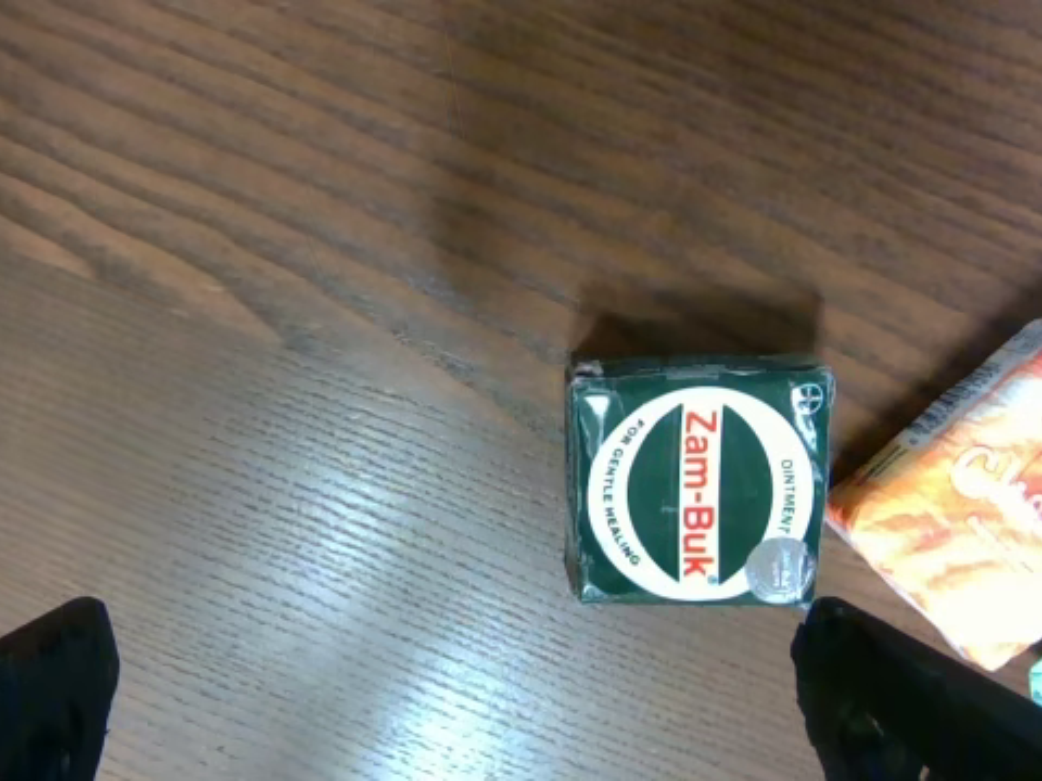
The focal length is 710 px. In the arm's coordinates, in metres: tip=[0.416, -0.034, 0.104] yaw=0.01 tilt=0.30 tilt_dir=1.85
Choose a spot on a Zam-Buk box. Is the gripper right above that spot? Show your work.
Zam-Buk box: at (700, 506)
Where the gripper would land: (478, 445)
Offset right in the picture ≈ 0.056 m
Offset up in the picture ≈ -0.008 m
Picture right, in the arm's axes = (cos(yaw), sin(yaw)) = (cos(0.01), sin(0.01)) = (1.000, 0.010)
Picture up, in the arm's axes = (-sin(yaw), cos(yaw)) = (-0.010, 1.000)
Move = offset right × picture right + offset up × picture up = 0.056 × (1.000, 0.010) + (-0.008) × (-0.010, 1.000) = (0.056, -0.007) m
New position = tip + move = (0.416, -0.034) + (0.056, -0.007) = (0.472, -0.041) m
Length of the move = √(0.056² + (-0.007)²) = 0.056 m
Lined up (within 0.02 m)? 0.056 ≥ 0.02, so no
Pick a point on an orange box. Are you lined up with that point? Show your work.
Orange box: at (964, 532)
Where the gripper would land: (478, 445)
Offset right in the picture ≈ 0.118 m
Offset up in the picture ≈ -0.011 m
Picture right, in the arm's axes = (cos(yaw), sin(yaw)) = (cos(0.01), sin(0.01)) = (1.000, 0.010)
Picture up, in the arm's axes = (-sin(yaw), cos(yaw)) = (-0.010, 1.000)
Move = offset right × picture right + offset up × picture up = 0.118 × (1.000, 0.010) + (-0.011) × (-0.010, 1.000) = (0.118, -0.010) m
New position = tip + move = (0.416, -0.034) + (0.118, -0.010) = (0.534, -0.044) m
Length of the move = √(0.118² + (-0.010)²) = 0.118 m
Lined up (within 0.02 m)? 0.118 ≥ 0.02, so no
